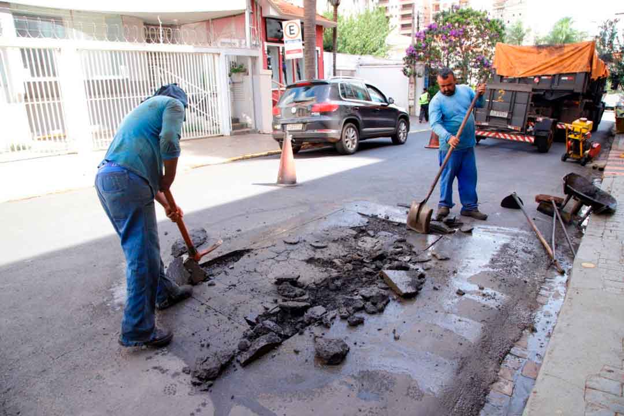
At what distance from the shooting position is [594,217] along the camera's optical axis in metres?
5.77

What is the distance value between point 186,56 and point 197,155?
3968mm

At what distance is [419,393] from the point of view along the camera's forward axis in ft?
8.79

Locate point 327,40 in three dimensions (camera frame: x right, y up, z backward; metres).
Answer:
(1.10, 11.98, -33.28)

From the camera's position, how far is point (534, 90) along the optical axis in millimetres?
12961

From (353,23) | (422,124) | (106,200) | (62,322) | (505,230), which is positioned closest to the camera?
(106,200)

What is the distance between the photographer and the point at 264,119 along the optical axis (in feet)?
53.3

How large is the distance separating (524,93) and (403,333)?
10437 millimetres

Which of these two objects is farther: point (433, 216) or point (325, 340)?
point (433, 216)

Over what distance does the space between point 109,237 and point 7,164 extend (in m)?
6.55

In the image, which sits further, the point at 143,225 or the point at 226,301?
the point at 226,301

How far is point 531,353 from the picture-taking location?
317cm

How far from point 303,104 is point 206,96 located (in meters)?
4.92

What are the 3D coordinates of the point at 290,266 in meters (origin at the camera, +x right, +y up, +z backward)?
(-0.21, -0.56, -4.45)

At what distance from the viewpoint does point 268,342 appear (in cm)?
308

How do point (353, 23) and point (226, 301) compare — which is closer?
point (226, 301)

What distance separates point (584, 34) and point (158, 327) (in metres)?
61.7

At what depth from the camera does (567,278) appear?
4.36m

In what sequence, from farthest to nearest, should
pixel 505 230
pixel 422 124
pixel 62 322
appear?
pixel 422 124 → pixel 505 230 → pixel 62 322

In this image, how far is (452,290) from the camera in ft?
13.2

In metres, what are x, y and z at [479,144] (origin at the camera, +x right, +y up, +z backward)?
(4.85, 1.85, -13.48)

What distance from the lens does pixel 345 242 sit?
16.8 feet

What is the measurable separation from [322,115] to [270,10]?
399 inches
